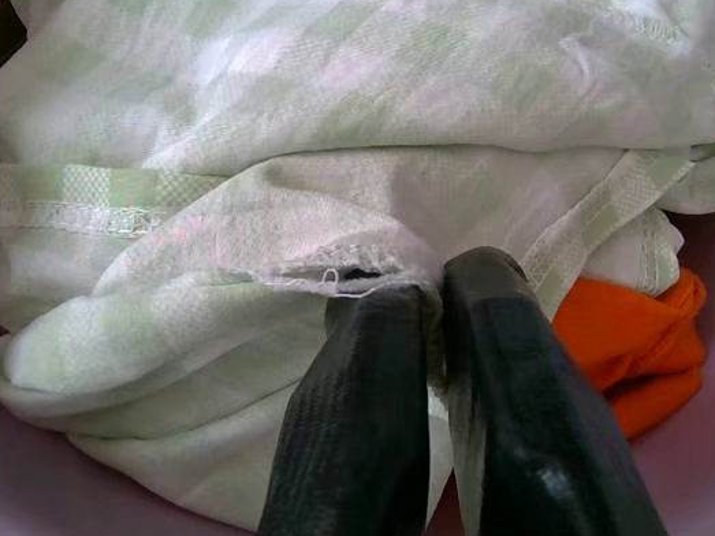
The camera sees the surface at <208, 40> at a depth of 14.4 cm.
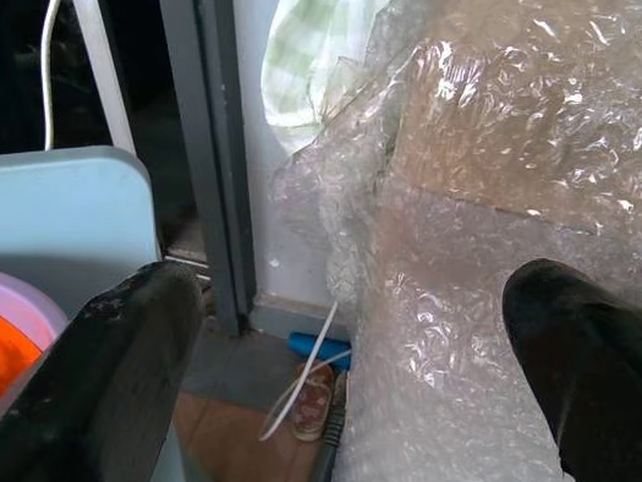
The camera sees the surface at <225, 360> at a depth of 99.7 cm.
